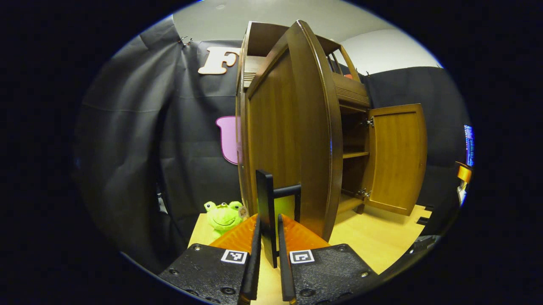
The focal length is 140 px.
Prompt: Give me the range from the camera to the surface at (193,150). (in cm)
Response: I'd estimate 60.9 centimeters.

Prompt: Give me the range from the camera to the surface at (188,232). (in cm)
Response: I'd estimate 53.0 centimeters.

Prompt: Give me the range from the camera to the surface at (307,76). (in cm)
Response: I'd estimate 10.1 centimeters.

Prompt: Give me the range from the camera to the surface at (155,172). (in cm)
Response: I'd estimate 40.4 centimeters.

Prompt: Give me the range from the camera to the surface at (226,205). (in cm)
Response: I'd estimate 44.7 centimeters.

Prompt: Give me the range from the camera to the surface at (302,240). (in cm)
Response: I'd estimate 7.9 centimeters.

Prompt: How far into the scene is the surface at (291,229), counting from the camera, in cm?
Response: The depth is 9.9 centimeters.

